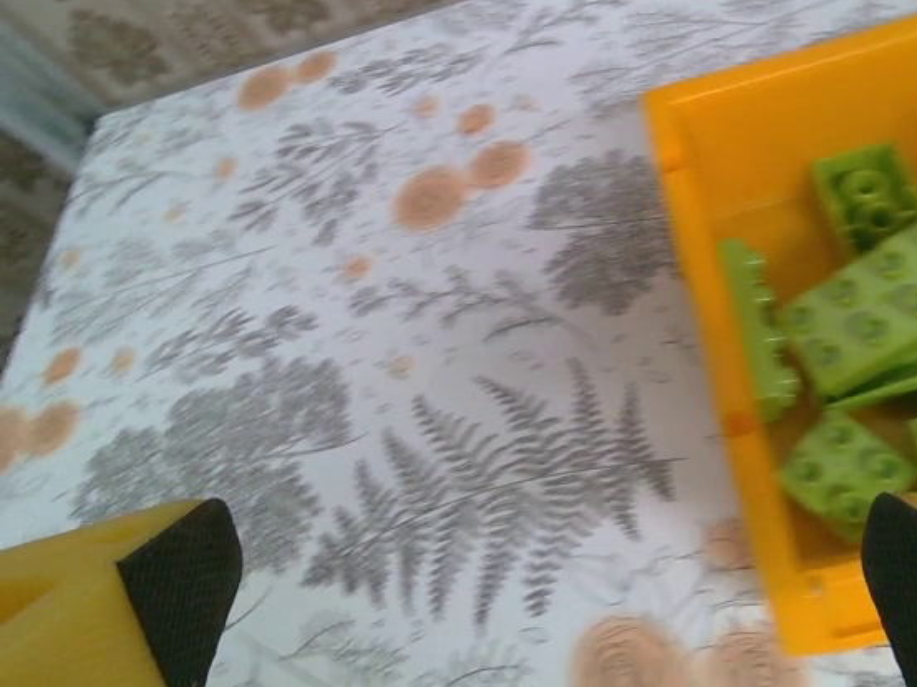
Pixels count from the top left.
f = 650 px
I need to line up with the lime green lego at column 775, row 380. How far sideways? Right: 77 mm.
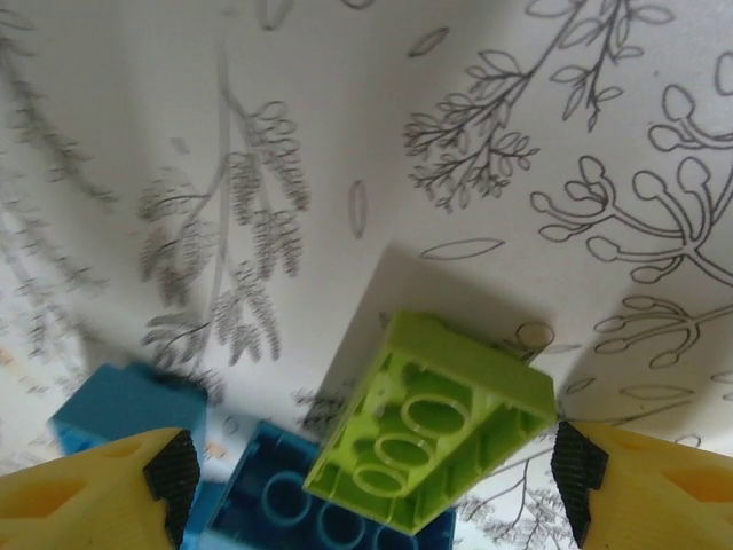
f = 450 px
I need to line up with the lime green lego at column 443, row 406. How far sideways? Right: 14 mm.
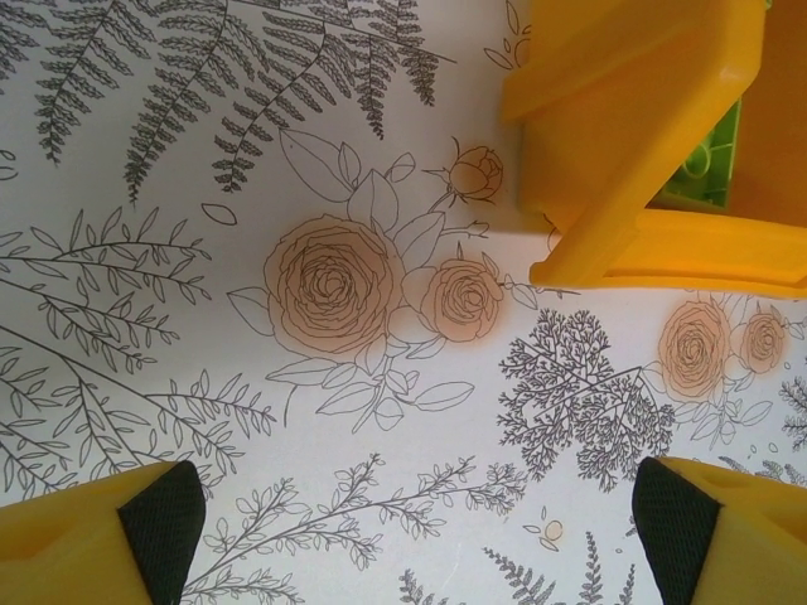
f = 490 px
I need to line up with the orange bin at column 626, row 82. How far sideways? Right: 47 mm.
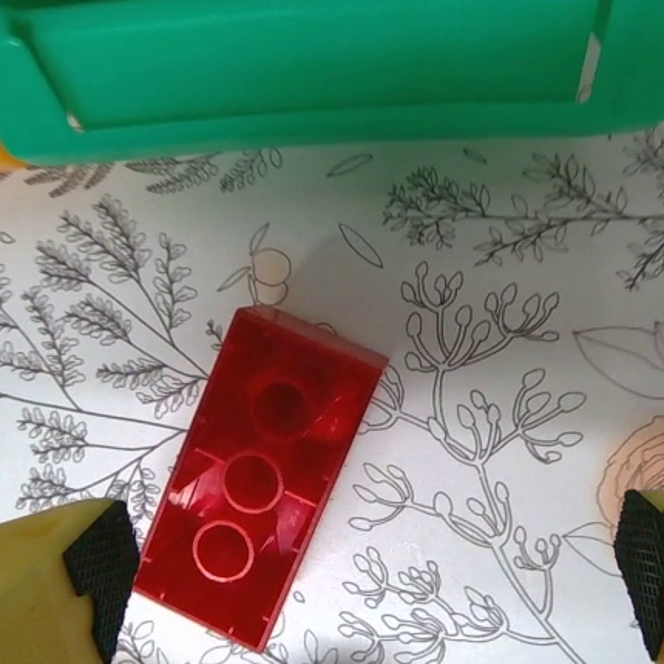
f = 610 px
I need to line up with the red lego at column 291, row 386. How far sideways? Left: 17 mm.
